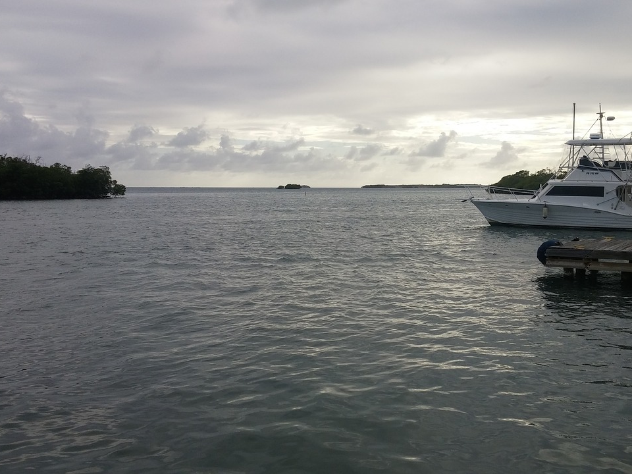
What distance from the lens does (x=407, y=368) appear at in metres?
8.78

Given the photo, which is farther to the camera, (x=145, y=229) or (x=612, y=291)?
(x=145, y=229)

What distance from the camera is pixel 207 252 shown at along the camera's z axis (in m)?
26.3

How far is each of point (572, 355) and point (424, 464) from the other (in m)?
4.89

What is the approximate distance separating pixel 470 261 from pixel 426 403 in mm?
15390

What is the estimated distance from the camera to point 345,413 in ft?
23.6

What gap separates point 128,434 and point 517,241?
26.0 metres

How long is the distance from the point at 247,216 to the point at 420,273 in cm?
4472

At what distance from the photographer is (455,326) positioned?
37.4 feet

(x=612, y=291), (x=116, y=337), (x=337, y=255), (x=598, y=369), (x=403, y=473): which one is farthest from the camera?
(x=337, y=255)

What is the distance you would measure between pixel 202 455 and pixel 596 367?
6.55 meters

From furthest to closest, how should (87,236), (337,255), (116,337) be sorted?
(87,236) > (337,255) > (116,337)

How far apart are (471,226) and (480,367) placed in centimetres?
3616

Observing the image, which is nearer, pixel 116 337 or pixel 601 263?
pixel 116 337

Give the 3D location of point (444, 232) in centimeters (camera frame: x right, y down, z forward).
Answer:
(958, -36, 3852)

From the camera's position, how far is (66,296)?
1579 cm

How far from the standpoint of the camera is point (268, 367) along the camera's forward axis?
9.10 metres

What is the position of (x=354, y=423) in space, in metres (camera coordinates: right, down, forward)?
(0.51, 2.45, 6.87)

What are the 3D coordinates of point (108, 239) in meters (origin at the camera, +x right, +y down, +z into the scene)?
(-12.69, 0.19, 33.20)

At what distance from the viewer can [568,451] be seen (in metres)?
5.96

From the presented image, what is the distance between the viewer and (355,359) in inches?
369

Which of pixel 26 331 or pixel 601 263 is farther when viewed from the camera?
pixel 601 263

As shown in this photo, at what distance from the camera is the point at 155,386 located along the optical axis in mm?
8382
